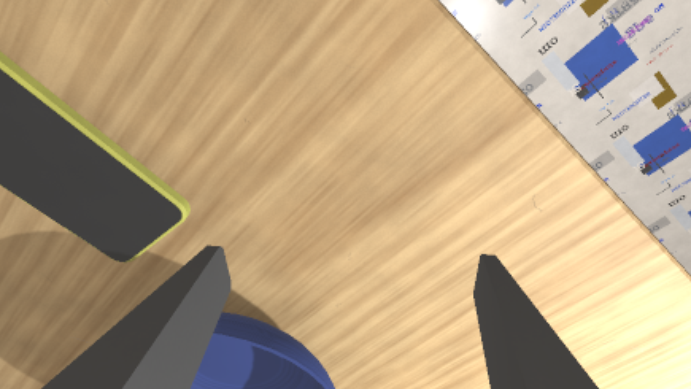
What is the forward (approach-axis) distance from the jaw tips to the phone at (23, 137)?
Estimated 9.2 cm.

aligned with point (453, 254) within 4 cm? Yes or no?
no

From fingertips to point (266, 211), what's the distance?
Estimated at 13.3 cm.

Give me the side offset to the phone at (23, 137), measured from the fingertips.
That's 17.3 cm left.

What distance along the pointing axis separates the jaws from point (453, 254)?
Roughly 10.7 cm ahead of the tips.

